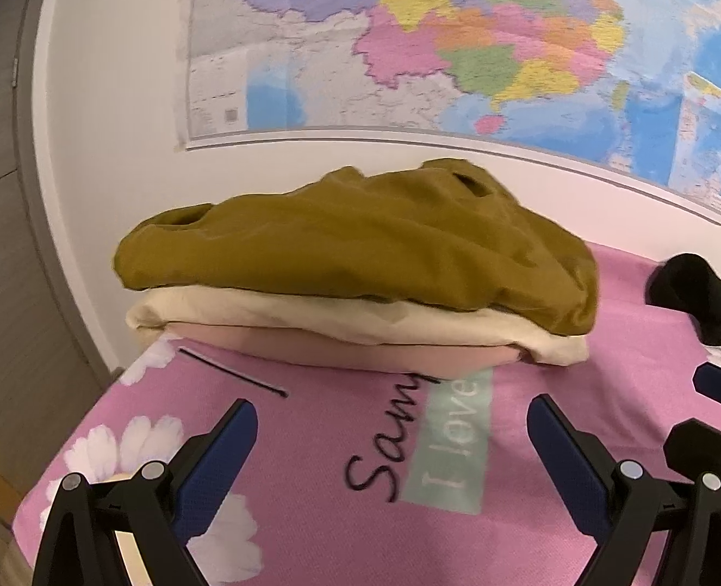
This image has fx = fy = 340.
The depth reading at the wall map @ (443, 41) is 319 mm.
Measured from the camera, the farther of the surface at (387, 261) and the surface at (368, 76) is the surface at (368, 76).
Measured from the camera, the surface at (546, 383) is 236 mm away.
